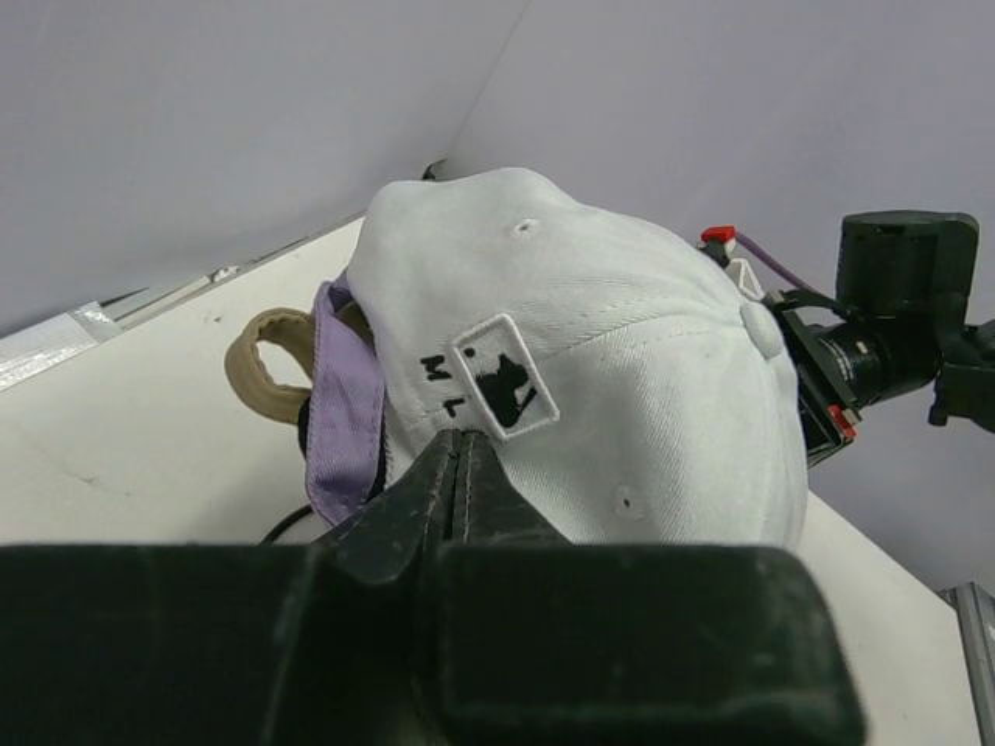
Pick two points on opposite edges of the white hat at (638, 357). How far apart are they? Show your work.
True size: about 12.1 cm
Edge pixels: (376, 352), (790, 361)
Apparent size = sqrt((790 - 376)^2 + (361 - 352)^2) = 414 px
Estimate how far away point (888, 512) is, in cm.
66.0
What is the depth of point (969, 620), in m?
0.627
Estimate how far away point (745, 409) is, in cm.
15.2
